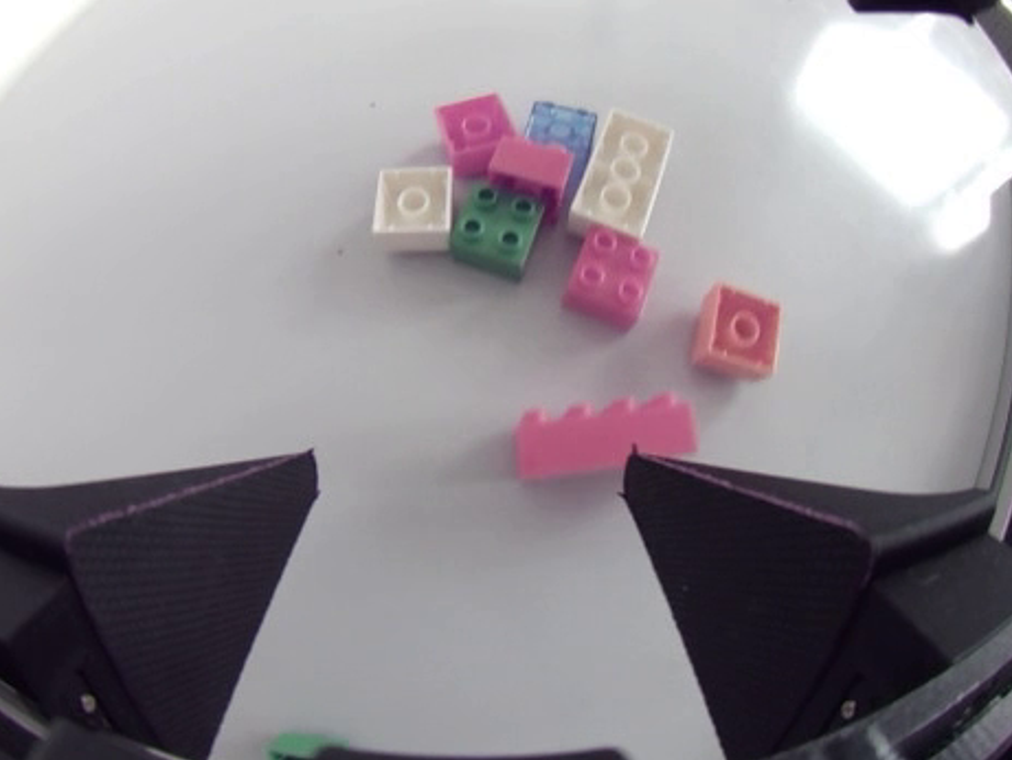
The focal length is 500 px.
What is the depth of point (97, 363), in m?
0.217
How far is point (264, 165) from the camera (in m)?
0.241
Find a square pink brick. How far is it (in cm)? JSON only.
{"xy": [609, 284], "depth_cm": 18.7}
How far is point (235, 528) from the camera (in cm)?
7.4
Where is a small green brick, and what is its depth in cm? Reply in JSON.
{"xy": [497, 222], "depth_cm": 19.8}
